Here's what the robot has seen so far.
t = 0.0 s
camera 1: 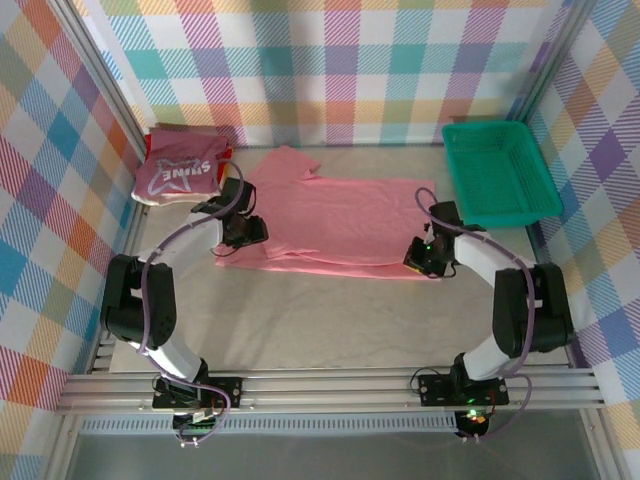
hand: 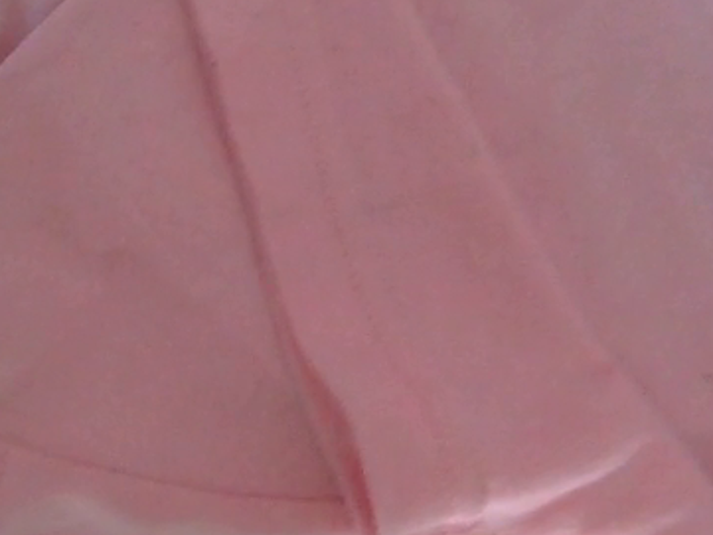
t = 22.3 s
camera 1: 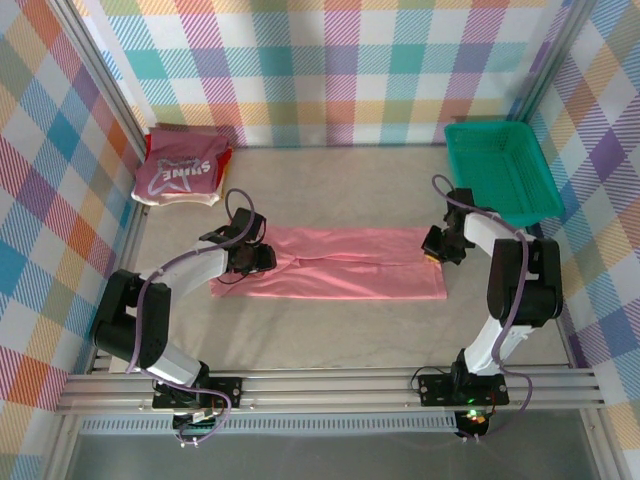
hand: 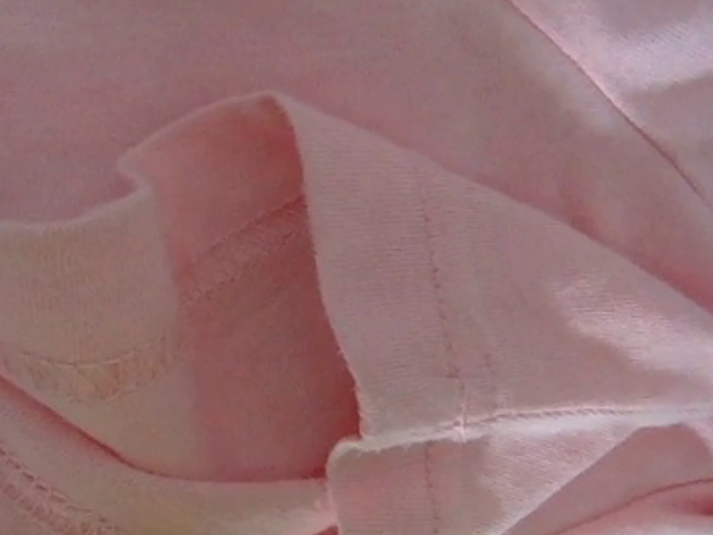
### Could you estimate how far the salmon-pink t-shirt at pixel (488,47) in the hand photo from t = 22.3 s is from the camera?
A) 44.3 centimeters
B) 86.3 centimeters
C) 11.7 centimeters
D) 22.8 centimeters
C) 11.7 centimeters

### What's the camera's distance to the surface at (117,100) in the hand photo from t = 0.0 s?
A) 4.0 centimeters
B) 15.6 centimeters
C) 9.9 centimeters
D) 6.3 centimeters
B) 15.6 centimeters

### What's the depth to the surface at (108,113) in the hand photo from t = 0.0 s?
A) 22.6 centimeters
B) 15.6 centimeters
B) 15.6 centimeters

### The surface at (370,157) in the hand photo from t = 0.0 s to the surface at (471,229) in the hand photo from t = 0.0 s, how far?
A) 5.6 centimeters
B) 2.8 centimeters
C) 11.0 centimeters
B) 2.8 centimeters

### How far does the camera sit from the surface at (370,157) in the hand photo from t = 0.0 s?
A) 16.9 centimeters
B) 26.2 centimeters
A) 16.9 centimeters

